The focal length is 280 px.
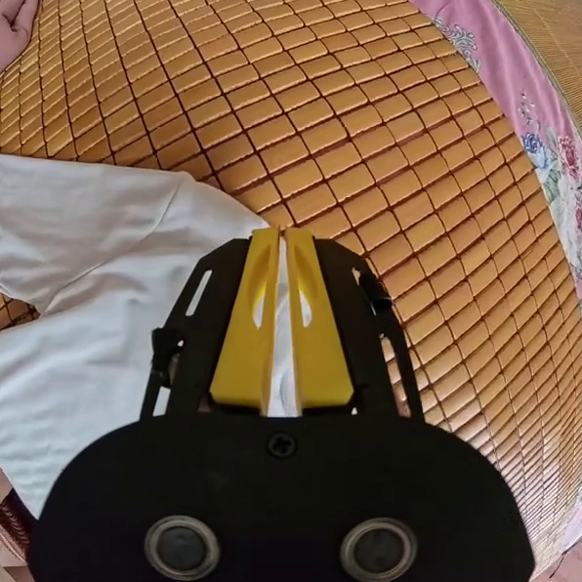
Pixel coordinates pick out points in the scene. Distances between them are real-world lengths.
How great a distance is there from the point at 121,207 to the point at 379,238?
22.2 centimetres

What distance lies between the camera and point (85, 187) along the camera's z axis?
200 millimetres

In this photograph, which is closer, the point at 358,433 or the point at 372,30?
the point at 358,433

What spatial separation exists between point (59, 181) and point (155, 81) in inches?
5.46

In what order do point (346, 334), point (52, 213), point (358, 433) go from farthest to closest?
point (52, 213) > point (346, 334) > point (358, 433)

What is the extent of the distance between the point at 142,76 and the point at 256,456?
316 millimetres

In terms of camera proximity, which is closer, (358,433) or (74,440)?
(358,433)

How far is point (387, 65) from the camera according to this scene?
208mm

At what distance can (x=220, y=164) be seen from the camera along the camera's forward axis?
20.8 centimetres

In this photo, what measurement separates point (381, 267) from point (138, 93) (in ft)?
0.928

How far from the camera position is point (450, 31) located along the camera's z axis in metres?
0.209

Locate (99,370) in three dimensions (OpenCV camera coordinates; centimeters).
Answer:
(-17.1, 8.0, 21.4)

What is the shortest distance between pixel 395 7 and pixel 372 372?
0.393 m

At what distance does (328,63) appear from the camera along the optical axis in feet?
0.672

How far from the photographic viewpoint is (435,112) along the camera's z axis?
0.214 metres

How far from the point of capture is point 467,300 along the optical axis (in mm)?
233

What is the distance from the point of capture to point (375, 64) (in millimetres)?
208

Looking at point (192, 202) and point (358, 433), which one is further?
point (192, 202)

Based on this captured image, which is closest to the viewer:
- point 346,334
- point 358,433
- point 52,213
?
point 358,433

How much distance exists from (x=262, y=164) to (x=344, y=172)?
0.070 m

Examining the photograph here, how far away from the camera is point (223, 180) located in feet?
0.688

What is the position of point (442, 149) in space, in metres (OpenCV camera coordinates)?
(0.149, -0.129, 0.219)

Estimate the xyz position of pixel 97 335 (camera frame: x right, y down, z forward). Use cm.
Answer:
(-16.8, 4.7, 20.9)
